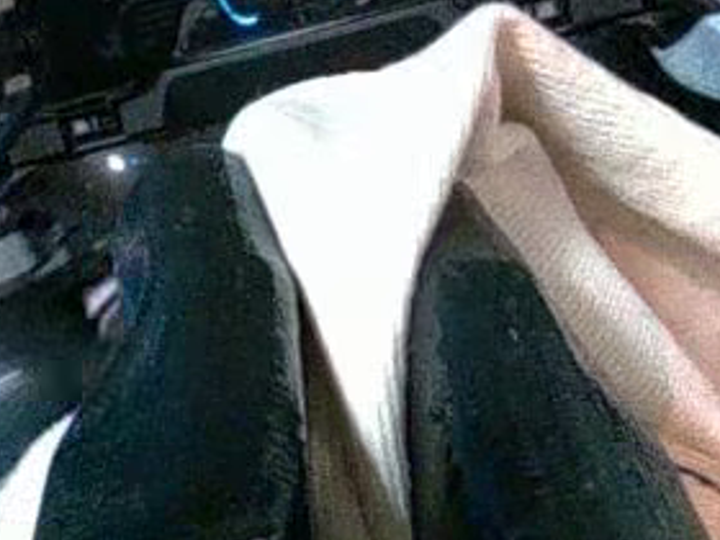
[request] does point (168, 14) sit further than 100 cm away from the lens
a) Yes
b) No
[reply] b)
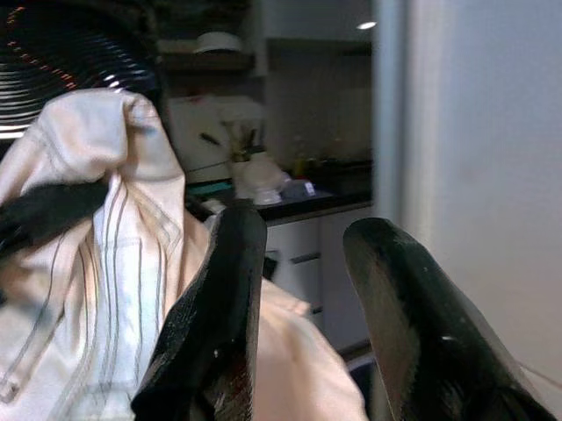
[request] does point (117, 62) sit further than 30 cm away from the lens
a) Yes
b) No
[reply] a)
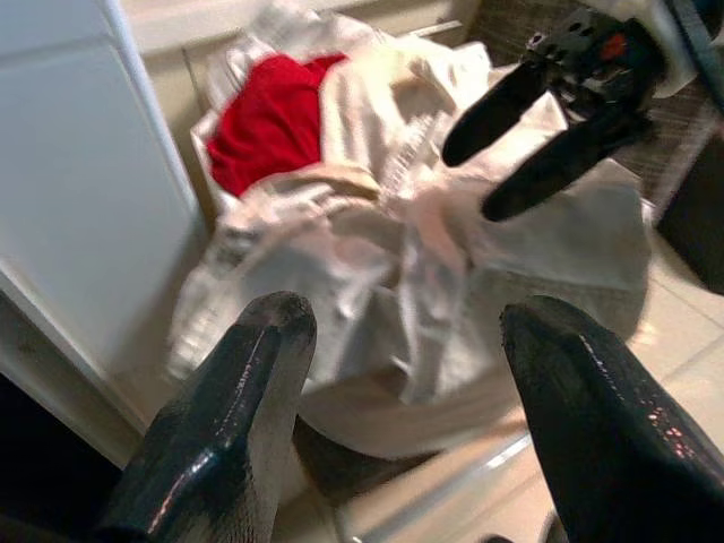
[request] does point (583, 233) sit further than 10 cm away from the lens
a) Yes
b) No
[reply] a)
